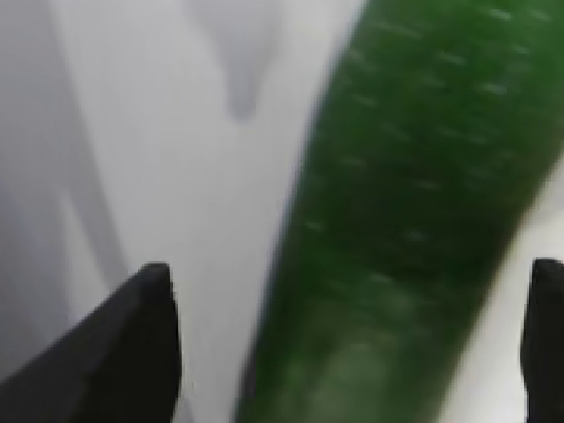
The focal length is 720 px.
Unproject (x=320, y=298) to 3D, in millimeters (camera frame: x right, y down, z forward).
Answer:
(7, 16, 130)

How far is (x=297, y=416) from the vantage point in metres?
0.14

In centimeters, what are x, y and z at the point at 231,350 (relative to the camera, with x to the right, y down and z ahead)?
(-1.2, 3.4, 18.1)

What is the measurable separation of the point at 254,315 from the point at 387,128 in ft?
0.24

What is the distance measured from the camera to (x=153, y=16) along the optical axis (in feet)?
0.56

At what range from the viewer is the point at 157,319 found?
0.359 ft

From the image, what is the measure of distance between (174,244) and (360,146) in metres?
0.08

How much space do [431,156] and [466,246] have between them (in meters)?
0.02

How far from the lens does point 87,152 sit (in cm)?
18.7

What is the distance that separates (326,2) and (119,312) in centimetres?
8.0

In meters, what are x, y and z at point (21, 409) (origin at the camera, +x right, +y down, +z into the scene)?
(-0.027, 0.021, 0.081)

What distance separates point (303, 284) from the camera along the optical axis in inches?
5.20

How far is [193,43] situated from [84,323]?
0.09m

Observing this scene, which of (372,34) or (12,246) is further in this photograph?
(12,246)

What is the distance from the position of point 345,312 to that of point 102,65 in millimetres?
93

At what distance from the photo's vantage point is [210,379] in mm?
186

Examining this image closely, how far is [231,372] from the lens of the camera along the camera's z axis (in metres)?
0.18

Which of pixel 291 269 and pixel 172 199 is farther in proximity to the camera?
pixel 172 199

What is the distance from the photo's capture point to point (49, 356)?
9.2 cm

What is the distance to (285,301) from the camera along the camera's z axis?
0.14 meters

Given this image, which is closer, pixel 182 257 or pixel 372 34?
pixel 372 34
